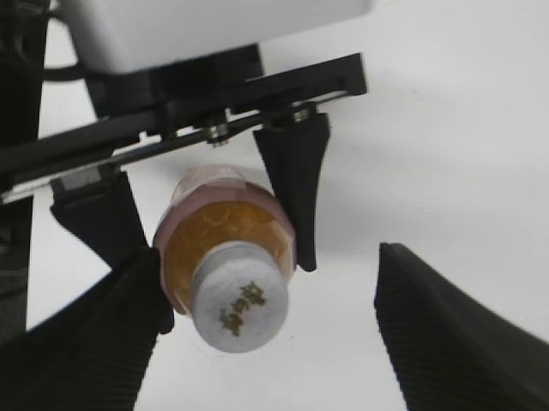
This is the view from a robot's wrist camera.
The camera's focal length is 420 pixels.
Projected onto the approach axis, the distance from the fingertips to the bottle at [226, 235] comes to 4 cm.
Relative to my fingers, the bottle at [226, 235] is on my left.
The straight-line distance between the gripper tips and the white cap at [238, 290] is 1 cm.
